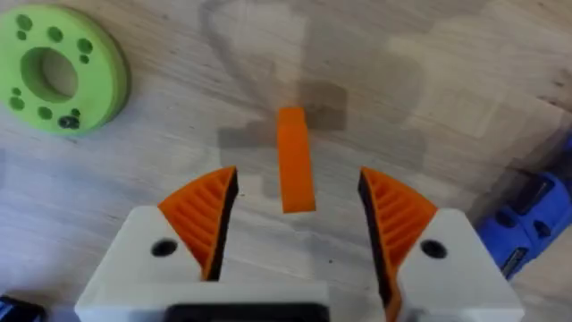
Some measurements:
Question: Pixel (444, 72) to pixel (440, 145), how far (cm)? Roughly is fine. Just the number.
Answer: 6

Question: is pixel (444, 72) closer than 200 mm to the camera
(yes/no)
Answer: No

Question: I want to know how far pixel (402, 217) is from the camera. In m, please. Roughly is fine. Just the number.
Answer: 0.17

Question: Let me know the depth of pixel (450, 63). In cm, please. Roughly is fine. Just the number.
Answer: 25

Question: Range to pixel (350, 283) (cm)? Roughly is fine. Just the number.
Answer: 35

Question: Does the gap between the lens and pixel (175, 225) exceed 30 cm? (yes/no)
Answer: No

